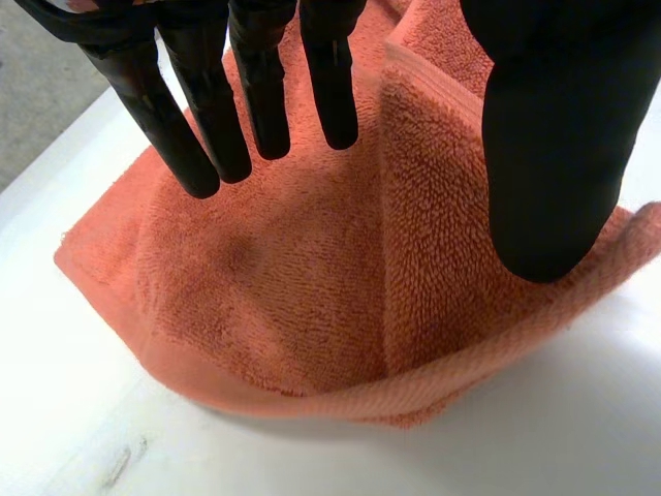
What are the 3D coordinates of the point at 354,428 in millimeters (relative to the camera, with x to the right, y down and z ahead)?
(7, 56, 128)

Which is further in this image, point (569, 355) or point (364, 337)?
point (364, 337)

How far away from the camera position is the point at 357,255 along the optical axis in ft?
0.516

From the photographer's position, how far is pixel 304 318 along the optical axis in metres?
0.152

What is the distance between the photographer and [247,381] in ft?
0.485

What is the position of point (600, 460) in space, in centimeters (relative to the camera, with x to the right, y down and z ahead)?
(6.4, 5.0, 9.5)

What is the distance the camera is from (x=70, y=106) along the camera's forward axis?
0.577 meters

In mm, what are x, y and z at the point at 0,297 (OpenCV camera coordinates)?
(-274, 38, 333)

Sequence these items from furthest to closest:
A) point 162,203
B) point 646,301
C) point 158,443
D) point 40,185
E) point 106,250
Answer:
point 40,185 → point 106,250 → point 162,203 → point 158,443 → point 646,301

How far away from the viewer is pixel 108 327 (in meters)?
0.226

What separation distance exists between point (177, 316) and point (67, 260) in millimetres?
169

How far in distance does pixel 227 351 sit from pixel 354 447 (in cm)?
6.2

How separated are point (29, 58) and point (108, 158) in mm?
271

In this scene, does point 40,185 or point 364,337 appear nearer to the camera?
point 364,337

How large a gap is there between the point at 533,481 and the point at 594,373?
0.031m

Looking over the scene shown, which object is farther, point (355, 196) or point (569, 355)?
point (355, 196)

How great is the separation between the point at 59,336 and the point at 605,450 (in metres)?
0.279

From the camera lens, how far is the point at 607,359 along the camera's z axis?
105mm

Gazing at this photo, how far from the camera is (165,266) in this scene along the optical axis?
0.636 ft

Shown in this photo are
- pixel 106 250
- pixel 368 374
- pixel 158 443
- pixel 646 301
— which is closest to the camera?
pixel 646 301

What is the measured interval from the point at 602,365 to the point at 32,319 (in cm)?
32.9

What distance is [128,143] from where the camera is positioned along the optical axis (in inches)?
15.86

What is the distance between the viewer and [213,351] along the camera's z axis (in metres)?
0.160
